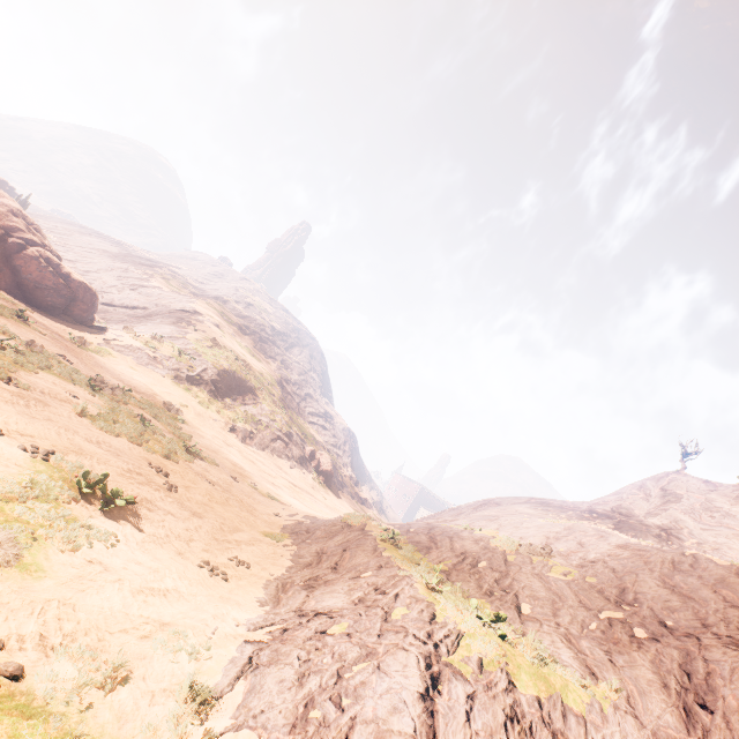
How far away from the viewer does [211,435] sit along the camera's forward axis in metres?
25.0

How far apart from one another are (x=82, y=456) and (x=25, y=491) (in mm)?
3082

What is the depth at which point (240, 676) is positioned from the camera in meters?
5.33

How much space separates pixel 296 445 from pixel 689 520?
115ft

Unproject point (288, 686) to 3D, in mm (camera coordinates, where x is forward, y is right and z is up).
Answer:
(5242, -1155, -4497)

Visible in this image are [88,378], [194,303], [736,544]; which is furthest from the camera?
[194,303]

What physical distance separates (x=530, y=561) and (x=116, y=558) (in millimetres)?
11957

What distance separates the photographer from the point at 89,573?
5.86m

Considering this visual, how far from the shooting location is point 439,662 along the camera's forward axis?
237 inches

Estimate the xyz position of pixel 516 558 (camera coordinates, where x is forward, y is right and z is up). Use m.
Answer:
(12.65, 5.04, -6.46)

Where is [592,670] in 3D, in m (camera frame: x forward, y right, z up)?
(7.49, 4.53, -6.10)

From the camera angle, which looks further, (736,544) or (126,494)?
(736,544)

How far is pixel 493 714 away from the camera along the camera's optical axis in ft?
18.0

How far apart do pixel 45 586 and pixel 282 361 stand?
2416 inches

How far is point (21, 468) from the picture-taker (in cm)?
722

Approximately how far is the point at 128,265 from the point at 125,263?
471 mm

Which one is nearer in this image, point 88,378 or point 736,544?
point 88,378

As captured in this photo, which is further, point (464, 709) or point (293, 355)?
point (293, 355)

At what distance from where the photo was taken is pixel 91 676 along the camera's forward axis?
4.18 meters

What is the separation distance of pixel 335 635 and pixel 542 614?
5.93m

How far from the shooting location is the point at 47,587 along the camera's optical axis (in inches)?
200

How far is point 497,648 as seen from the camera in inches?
257

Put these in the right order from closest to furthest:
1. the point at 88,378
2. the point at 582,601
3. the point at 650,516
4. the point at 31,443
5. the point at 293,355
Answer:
the point at 31,443, the point at 582,601, the point at 88,378, the point at 650,516, the point at 293,355
